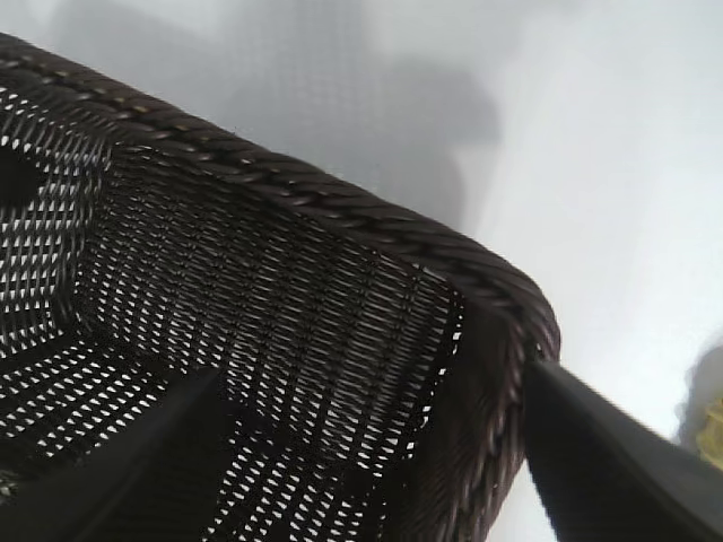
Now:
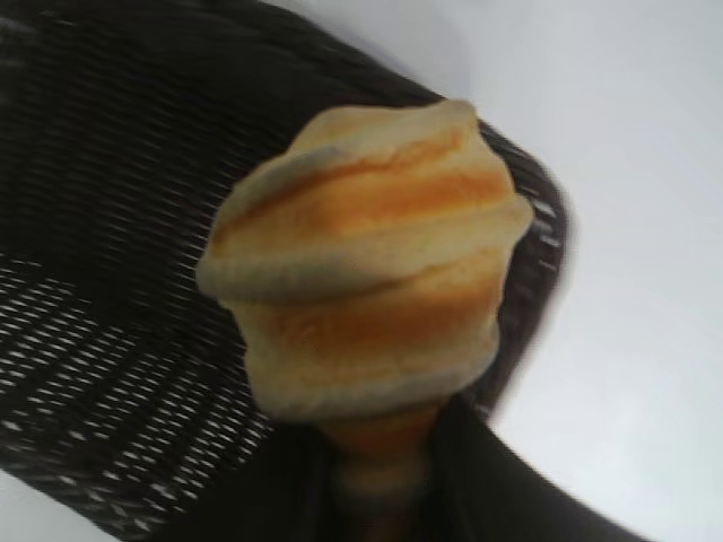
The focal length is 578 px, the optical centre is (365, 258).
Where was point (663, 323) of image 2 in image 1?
[602, 293]
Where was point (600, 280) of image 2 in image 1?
[536, 261]
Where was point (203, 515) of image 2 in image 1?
on the gripper
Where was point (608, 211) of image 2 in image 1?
[535, 196]
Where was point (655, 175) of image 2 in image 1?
[577, 154]
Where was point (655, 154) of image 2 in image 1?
[575, 133]
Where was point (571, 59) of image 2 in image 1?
[483, 61]
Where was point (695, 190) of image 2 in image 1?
[619, 161]
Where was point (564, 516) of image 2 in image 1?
on the gripper
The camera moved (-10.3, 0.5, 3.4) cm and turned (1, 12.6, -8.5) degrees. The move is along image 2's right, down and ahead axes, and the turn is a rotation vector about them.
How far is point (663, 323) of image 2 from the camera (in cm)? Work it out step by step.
Same point in image 1: (602, 293)
Lens distortion: small
With the camera's turn undone = (602, 293) rotated by (-1, -12.6, 8.5) degrees = (457, 324)
Shift in x = 457 - 663 = -206 px
Pixels from centre = 457 - 365 = 92 px
Depth = (focal length * move right - pixels from centre * move ahead) / shift = (578 * (-10.3) - 92 * 3.4) / (-206) = (-5953.4 - 312.8) / (-206) = -6266.2 / (-206) = 30.4 cm
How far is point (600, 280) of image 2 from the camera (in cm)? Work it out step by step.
Same point in image 1: (536, 261)
Lens distortion: small
With the camera's turn undone = (536, 261) rotated by (-1, -12.6, 8.5) degrees = (402, 286)
Shift in x = 402 - 600 = -198 px
Pixels from centre = 402 - 365 = 37 px
Depth = (focal length * move right - pixels from centre * move ahead) / shift = (578 * (-10.3) - 37 * 3.4) / (-198) = (-5953.4 - 125.8) / (-198) = -6079.2 / (-198) = 30.7 cm
